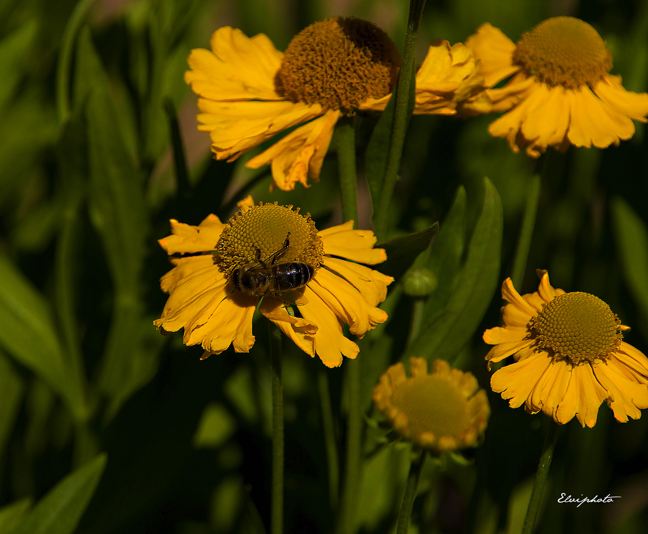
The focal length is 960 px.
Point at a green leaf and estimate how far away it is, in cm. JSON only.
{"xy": [116, 228], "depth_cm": 19.1}
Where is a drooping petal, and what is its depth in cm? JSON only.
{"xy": [249, 122], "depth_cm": 14.7}
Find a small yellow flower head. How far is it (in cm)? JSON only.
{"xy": [269, 263], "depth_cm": 13.5}
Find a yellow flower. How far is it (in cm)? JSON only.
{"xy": [314, 89], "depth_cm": 14.5}
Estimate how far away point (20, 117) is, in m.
0.234
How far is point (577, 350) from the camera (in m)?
0.133
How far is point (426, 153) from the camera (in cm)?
21.4
